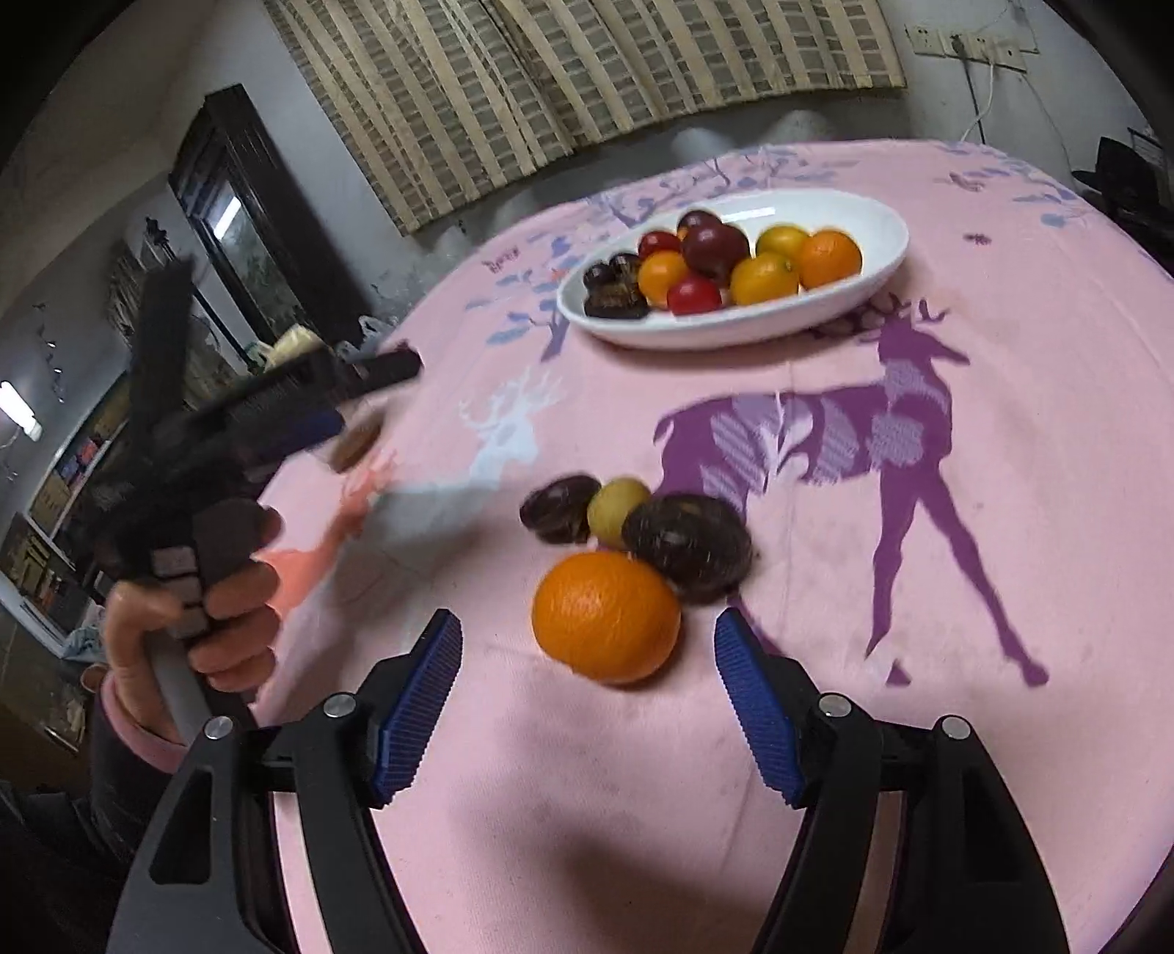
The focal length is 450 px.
- Would the dark fruit at <552, 511> lead if the dark fruit at <552, 511> and the orange at <605, 614> got reeled in toward the camera together?
- No.
- Consider two claims. First: the dark fruit at <552, 511> is farther from the lens than the orange at <605, 614>. Second: the orange at <605, 614> is farther from the lens than the dark fruit at <552, 511>. Which one is wrong, the first claim or the second claim?
- The second claim.
- Moving the white oval plate at <878, 230> which way, left or right, would make it more off-centre in the picture?
- Right.
